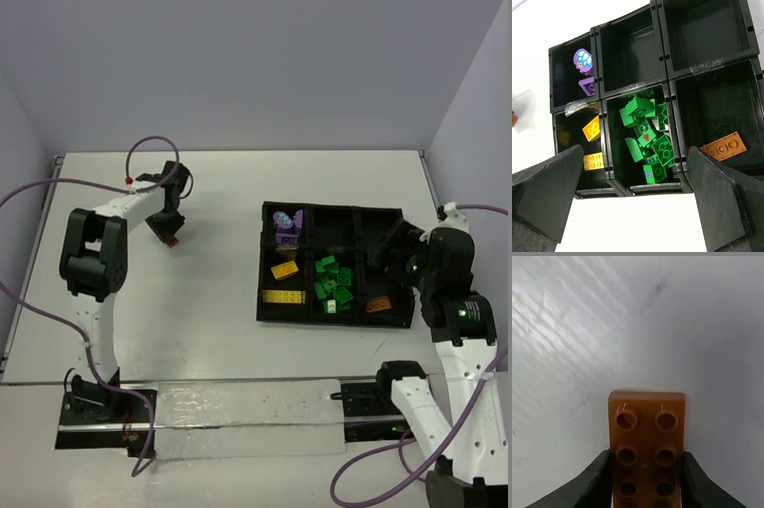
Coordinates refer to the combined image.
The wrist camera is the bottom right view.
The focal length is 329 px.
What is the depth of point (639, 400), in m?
0.130
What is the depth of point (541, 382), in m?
0.140
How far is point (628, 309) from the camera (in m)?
0.127
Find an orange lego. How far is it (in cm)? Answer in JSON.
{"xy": [647, 454], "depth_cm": 14.0}
